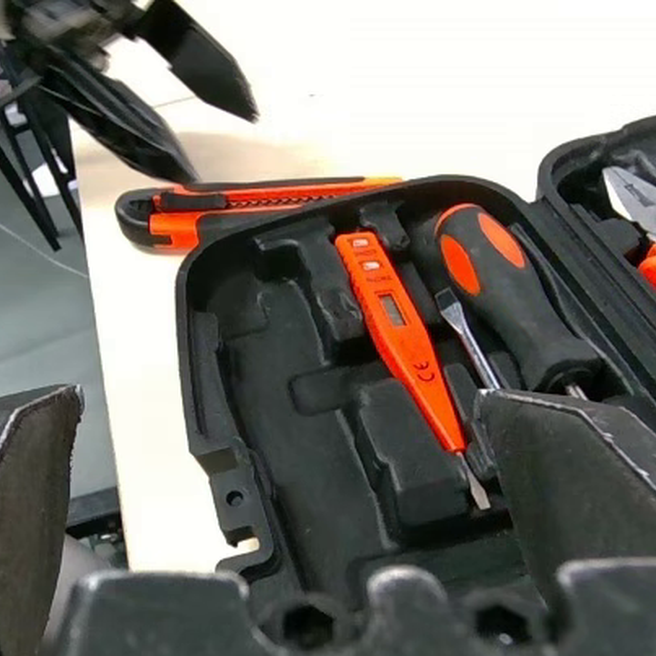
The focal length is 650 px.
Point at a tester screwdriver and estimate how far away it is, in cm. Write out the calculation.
Position in the image: (494, 275)
Edges: (487, 324), (541, 285)
Apparent span = √((541 - 487)² + (324 - 285)²) = 67 px
Real span ≈ 2.2 cm
Distance = focal length × real span / apparent span = 650 × 2.2 / 67 = 21.3 cm
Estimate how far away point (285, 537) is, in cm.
18.8
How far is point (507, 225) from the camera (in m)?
0.253
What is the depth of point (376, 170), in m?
0.317
